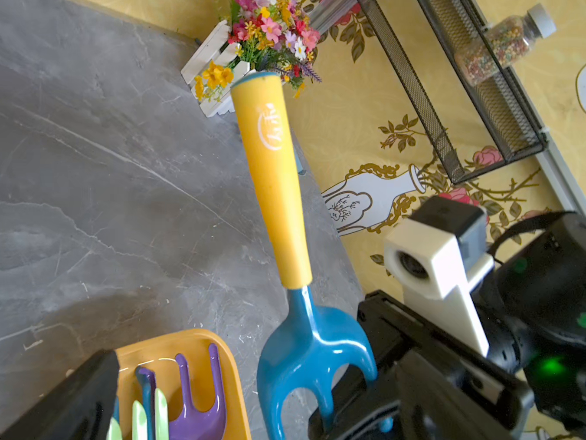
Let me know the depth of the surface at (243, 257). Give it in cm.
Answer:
About 44.9 cm.
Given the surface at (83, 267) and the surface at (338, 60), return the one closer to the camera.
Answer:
The surface at (83, 267).
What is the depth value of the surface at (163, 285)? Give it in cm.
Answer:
About 32.7 cm.
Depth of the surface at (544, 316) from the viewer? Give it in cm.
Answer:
About 22.3 cm.
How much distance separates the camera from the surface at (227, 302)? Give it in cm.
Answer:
About 39.5 cm.
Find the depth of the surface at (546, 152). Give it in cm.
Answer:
About 57.8 cm.
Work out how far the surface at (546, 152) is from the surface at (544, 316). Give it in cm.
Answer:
About 48.1 cm.
